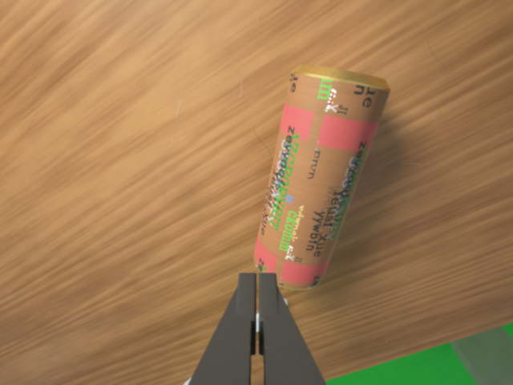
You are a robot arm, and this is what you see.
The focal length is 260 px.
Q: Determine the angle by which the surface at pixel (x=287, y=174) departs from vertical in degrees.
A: ~44°
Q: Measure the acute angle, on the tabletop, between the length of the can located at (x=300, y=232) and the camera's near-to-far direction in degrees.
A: ~6°
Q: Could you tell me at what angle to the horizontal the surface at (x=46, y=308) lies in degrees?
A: ~0°
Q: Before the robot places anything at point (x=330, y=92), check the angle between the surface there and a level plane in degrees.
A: ~20°
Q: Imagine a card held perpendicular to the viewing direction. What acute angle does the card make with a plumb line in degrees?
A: ~66°
